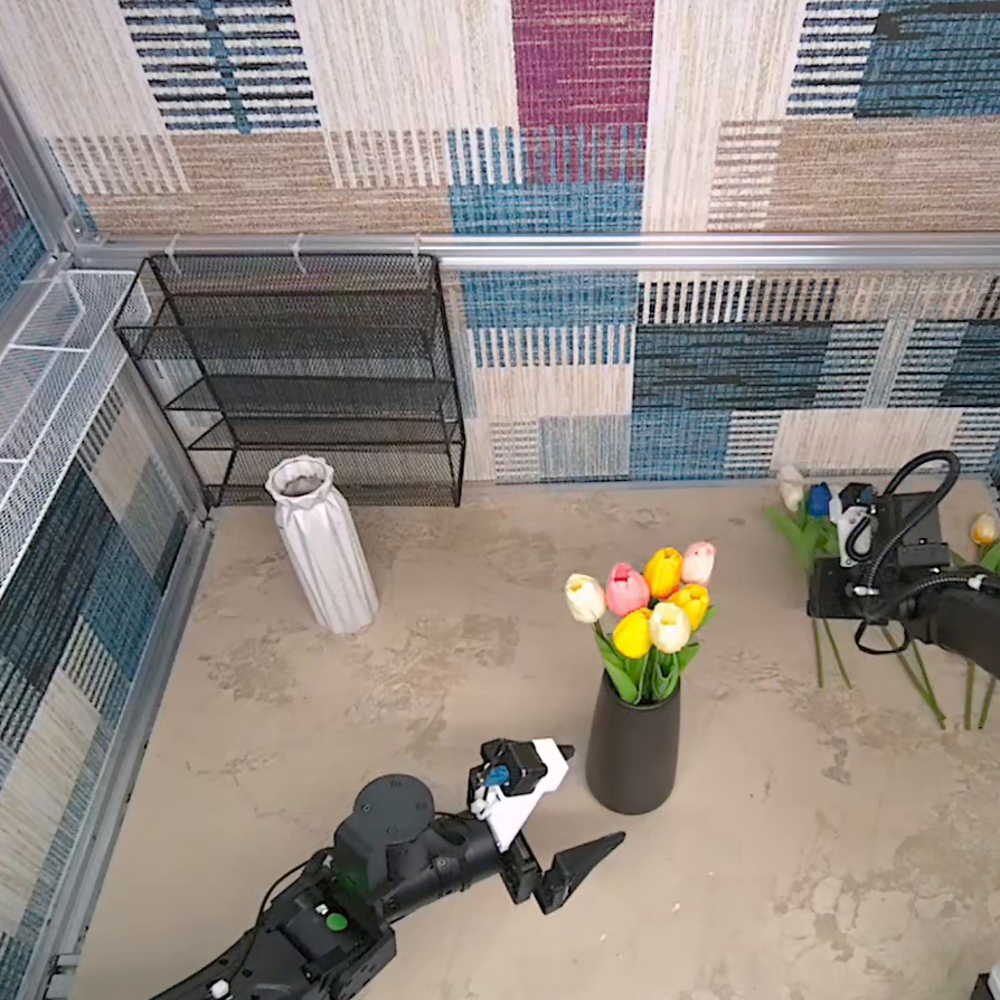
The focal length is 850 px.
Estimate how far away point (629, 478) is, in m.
1.274
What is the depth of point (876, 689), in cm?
102.3
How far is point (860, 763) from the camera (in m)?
0.965
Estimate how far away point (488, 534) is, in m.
1.188
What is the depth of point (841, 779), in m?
0.951
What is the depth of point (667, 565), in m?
0.722
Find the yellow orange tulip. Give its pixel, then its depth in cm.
(663, 566), 72.2 cm
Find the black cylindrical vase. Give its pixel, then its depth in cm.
(642, 741), 88.6 cm
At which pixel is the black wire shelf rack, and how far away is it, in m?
(375, 404), 1.173 m
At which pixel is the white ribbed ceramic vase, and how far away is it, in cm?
(354, 602), 104.3 cm
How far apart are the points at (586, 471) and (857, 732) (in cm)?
53.6
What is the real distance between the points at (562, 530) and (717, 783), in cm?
41.9
